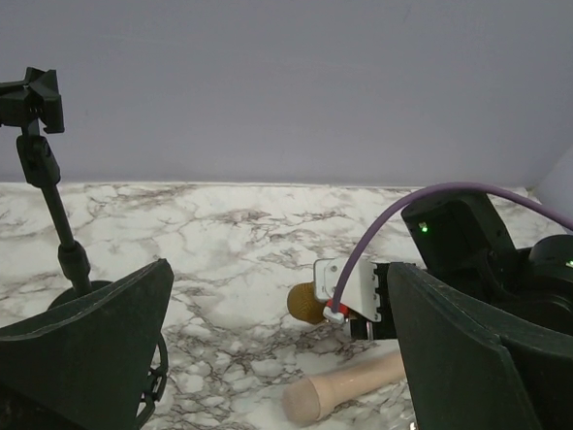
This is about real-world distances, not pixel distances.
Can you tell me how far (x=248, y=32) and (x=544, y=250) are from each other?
1.443 feet

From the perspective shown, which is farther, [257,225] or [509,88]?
[509,88]

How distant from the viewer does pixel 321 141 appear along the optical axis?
2.238ft

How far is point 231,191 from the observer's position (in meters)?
0.684

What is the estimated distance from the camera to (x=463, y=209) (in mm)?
306

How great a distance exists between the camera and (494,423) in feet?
0.231

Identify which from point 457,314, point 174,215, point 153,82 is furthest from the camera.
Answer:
point 174,215

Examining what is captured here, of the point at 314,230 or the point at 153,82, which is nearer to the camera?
the point at 153,82

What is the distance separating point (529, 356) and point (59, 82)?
60.6 centimetres

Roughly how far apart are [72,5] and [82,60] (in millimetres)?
67

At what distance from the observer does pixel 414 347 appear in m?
0.116

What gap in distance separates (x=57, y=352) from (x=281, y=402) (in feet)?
1.363

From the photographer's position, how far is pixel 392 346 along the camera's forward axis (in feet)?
1.746

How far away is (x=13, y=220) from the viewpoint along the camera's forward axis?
0.548 m

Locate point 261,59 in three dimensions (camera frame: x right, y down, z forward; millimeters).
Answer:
(-36, -223, 553)

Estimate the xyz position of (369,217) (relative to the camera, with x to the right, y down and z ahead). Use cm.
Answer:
(15.8, 0.6, 71.3)

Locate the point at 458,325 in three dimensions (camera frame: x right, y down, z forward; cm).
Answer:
(4.0, 2.5, 8.5)

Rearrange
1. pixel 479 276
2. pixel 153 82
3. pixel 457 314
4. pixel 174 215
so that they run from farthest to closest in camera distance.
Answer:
pixel 174 215, pixel 153 82, pixel 479 276, pixel 457 314

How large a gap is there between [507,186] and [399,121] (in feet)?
1.332

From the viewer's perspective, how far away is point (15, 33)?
466 millimetres

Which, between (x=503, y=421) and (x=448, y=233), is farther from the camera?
(x=448, y=233)

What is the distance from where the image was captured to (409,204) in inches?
14.12

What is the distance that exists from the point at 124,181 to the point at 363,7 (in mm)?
460
